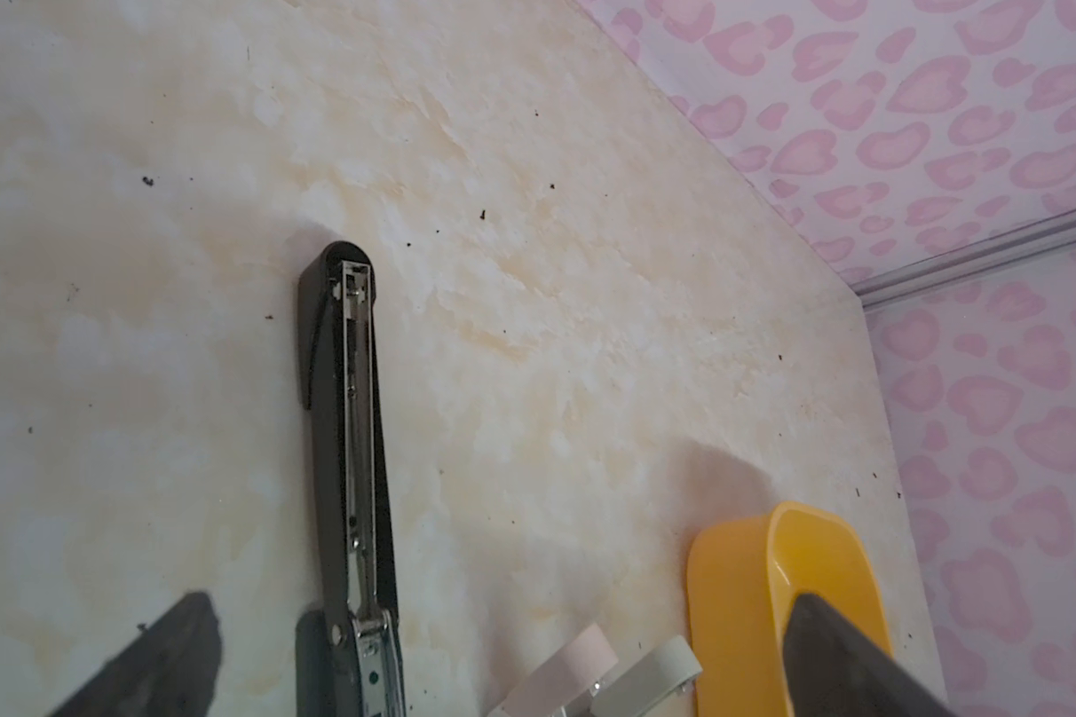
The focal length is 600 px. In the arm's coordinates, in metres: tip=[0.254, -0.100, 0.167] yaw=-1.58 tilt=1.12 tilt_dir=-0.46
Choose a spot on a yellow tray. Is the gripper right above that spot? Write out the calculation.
Yellow tray: at (793, 551)
Spot straight below the gripper: (165, 625)
Offset right in the image ≈ 0.420 m
Offset up in the image ≈ 0.041 m
Image right, in the arm's axes = (cos(yaw), sin(yaw)) = (cos(-1.58), sin(-1.58)) = (-0.009, -1.000)
Image up, in the arm's axes = (-sin(yaw), cos(yaw)) = (1.000, -0.009)
Move = offset right × image right + offset up × image up = 0.420 × (-0.009, -1.000) + 0.041 × (1.000, -0.009) = (0.037, -0.420) m
Target = tip + move = (0.254, -0.100) + (0.037, -0.420) = (0.291, -0.520) m
Length of the move = √(0.037² + (-0.420)²) = 0.422 m
Lined up (within 0.02 m)? 0.422 ≥ 0.02, so no
